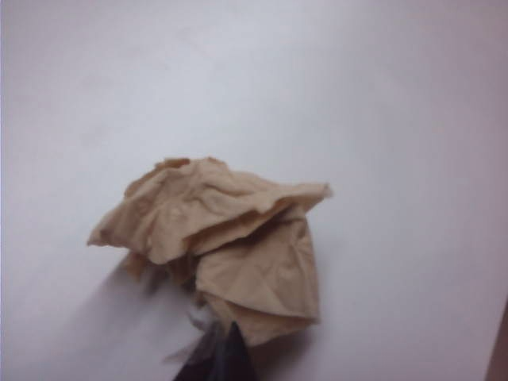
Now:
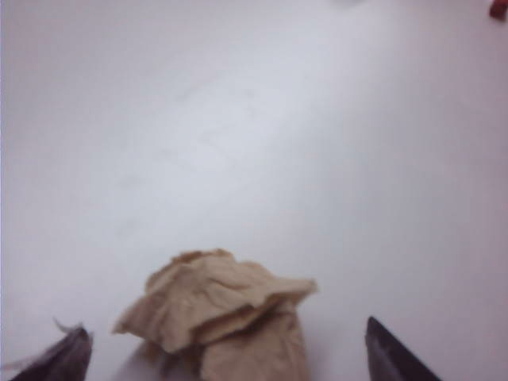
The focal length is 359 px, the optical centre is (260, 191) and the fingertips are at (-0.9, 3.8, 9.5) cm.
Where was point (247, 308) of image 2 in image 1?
[251, 214]
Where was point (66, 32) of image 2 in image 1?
out of view
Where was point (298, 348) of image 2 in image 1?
[309, 257]
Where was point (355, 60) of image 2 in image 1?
out of view
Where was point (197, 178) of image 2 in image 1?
[173, 80]
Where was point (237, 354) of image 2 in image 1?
[238, 263]
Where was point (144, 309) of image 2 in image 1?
[127, 215]
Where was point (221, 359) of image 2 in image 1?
[220, 269]
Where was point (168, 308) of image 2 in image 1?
[156, 216]
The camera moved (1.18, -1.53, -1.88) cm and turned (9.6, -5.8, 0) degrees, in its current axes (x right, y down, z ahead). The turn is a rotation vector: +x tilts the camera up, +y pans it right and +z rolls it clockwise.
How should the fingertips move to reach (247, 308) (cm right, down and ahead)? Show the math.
Match in image 1: (251, 214)
Lens distortion: small
With the camera's turn undone = (251, 214) rotated by (-9.6, 5.8, 0) degrees = (288, 276)
Shift in x = 288 − 247 = 41 px
Pixels from centre = 288 − 260 = 28 px
Depth = (focal length × move right − pixels from centre × move ahead) ÷ shift = (359 × 1.18 − 28 × (-1.88)) ÷ 41 = (423.62 − (-52.64)) ÷ 41 = 476.26 ÷ 41 = 11.6 cm
Right of the camera = (x − centre x) × depth ÷ focal length = (247 − 260) × 11.6 ÷ 359 = -0.4 cm
Down from the camera = (y − centre y) × depth ÷ focal length = (308 − 191) × 11.6 ÷ 359 = 3.8 cm
From the fingertips = (right, down, depth) − fingertips = (-0.4, 3.8, 11.6) − (-0.9, 3.8, 9.5) = (0.5, 0.0, 2.1) cm
Would closing now pinch that exact spot? no
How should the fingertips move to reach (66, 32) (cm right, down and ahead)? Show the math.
Match in image 1: out of view, so can't triangulate
Estimated depth ≈ 23.3 cm
Right of the camera = (x − centre x) × depth ÷ focal length = (66 − 260) × 23.3 ÷ 359 = -12.6 cm
Down from the camera = (y − centre y) × depth ÷ focal length = (32 − 191) × 23.3 ÷ 359 = -10.3 cm
From the fingertips = (right, down, depth) − fingertips = (-12.6, -10.3, 23.3) − (-0.9, 3.8, 9.5) = (-11.7, -14.1, 13.8) cm
Would closing now pinch that exact spot? no
